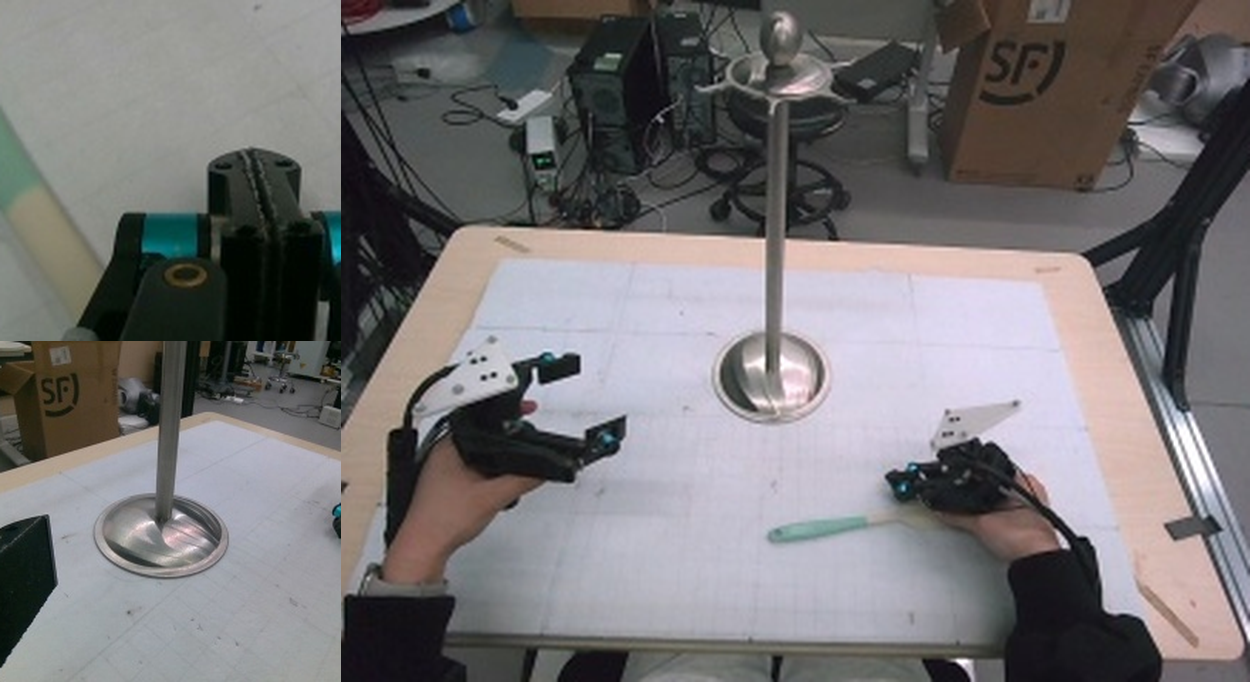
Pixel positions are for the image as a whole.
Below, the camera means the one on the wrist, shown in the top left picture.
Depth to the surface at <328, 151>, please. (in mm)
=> Approx. 113mm
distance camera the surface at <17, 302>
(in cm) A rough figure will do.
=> Approx. 11cm
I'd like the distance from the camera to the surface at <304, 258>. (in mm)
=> Approx. 73mm
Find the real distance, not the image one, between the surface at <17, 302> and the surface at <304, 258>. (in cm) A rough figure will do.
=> Approx. 7cm
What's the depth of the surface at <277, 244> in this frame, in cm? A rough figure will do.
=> Approx. 7cm
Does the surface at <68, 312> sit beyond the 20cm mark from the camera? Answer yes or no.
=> No
